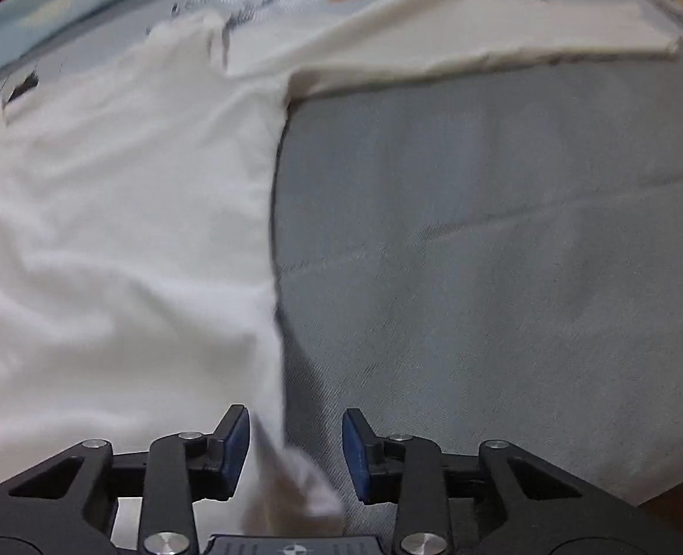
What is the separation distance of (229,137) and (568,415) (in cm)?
29.3

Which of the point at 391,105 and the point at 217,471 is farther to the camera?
the point at 391,105

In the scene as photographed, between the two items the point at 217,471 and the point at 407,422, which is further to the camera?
the point at 407,422

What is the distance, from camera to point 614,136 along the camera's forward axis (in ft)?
0.936

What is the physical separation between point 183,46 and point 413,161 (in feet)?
1.016

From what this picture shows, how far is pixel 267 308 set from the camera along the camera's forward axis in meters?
0.239

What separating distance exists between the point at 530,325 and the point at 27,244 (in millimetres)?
366

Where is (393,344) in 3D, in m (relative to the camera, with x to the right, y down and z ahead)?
(0.027, 0.034, 0.222)

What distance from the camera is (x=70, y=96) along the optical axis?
40.7cm

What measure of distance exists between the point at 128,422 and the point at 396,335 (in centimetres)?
15.3

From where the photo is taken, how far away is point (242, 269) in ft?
0.832

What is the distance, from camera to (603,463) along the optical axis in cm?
17.8

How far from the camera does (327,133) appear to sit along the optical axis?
0.306 metres

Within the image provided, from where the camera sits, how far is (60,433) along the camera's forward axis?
208mm

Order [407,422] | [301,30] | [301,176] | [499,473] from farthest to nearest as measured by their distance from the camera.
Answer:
[301,30]
[301,176]
[407,422]
[499,473]

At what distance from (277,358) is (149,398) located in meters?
0.076

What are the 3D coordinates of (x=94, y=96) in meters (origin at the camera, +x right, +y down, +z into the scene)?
(-0.261, -0.204, 0.393)

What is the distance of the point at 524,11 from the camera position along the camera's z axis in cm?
39.1

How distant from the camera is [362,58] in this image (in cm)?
35.5

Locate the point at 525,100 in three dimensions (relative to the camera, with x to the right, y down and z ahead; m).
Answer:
(0.149, -0.143, 0.309)

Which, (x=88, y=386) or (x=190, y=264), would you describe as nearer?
(x=88, y=386)

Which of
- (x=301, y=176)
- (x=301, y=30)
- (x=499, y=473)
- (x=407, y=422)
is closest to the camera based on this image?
(x=499, y=473)

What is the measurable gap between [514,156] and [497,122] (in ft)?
0.118
